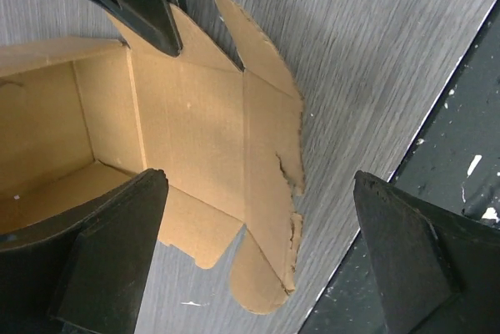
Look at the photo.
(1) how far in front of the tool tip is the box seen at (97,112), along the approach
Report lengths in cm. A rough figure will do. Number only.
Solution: 10
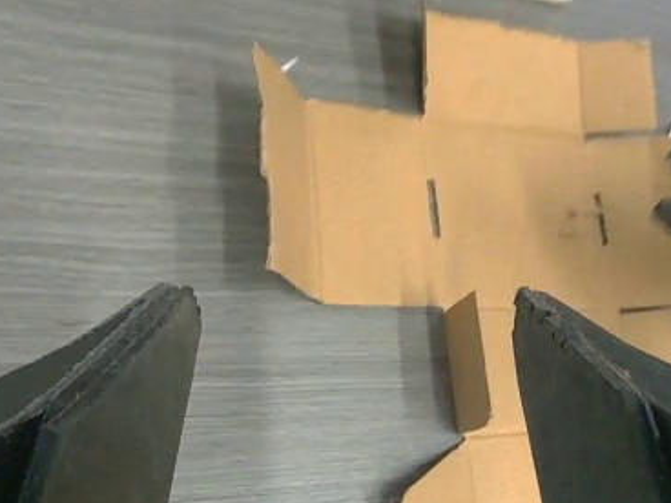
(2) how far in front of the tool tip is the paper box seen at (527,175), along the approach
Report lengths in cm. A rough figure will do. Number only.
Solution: 18
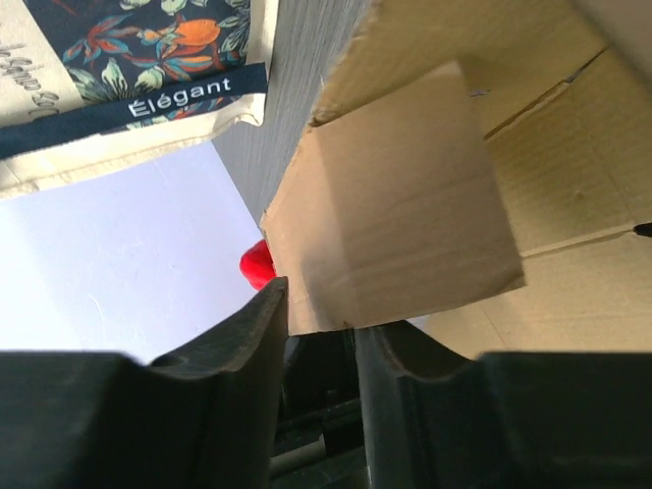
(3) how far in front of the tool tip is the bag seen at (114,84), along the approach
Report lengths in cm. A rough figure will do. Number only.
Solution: 20
